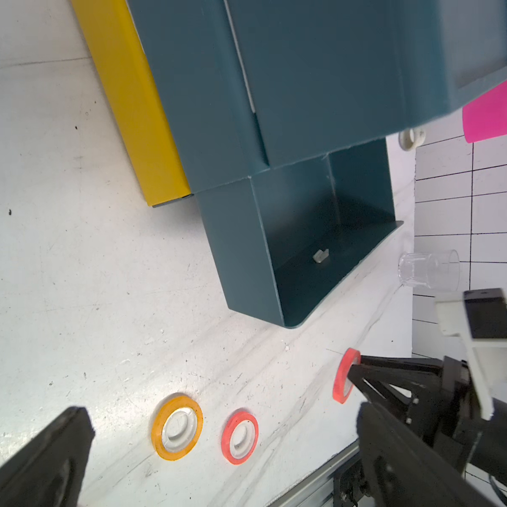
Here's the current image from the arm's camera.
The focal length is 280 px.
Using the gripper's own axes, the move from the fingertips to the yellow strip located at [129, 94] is 6.0 centimeters left, 9.2 centimeters up and 17.2 centimeters forward.
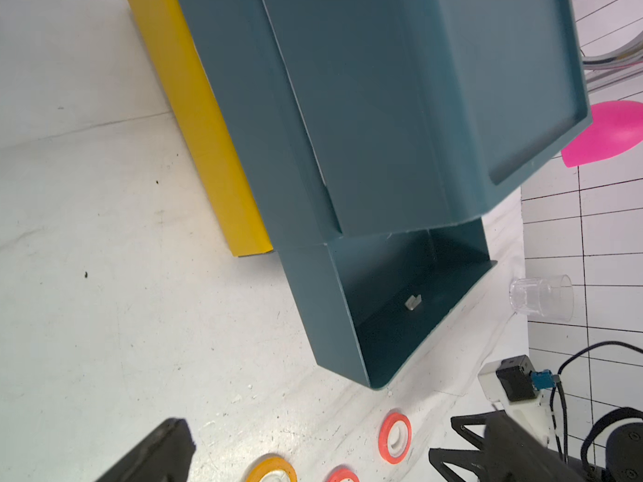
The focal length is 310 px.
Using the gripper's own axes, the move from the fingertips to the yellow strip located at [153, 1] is 11.0 centimeters left, 13.1 centimeters up and 18.5 centimeters forward.
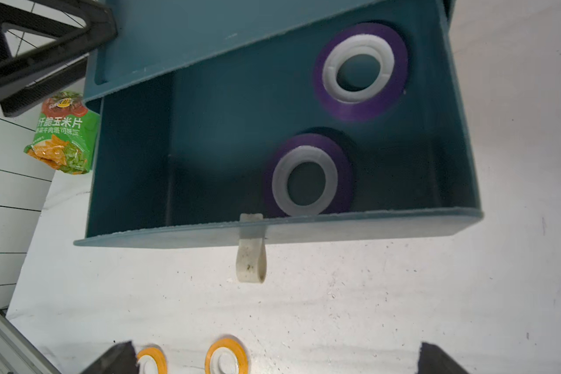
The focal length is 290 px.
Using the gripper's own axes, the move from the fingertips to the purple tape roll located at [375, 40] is 6.1 centimeters right, 8.5 centimeters up and 14.2 centimeters forward.
